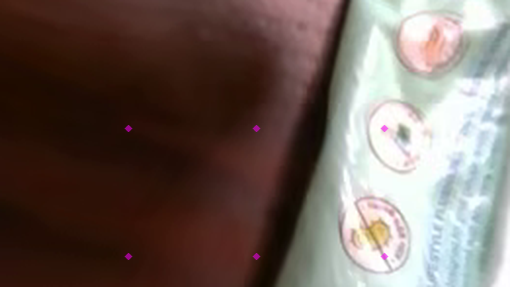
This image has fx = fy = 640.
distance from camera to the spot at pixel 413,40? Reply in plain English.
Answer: 117mm or so.
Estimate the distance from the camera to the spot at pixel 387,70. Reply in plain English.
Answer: 116mm, roughly.
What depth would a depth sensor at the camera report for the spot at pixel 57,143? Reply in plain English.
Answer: It's roughly 119mm from the lens.
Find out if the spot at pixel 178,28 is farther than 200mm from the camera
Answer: No.
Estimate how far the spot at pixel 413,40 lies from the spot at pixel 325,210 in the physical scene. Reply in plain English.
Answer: It's about 36mm.
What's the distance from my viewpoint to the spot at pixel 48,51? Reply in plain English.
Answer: Its depth is about 120mm.
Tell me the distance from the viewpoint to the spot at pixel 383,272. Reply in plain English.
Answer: Depth: 105mm.
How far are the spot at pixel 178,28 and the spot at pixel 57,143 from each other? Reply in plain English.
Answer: About 32mm apart.
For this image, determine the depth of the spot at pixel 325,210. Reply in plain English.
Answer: Roughly 109mm from the viewpoint.
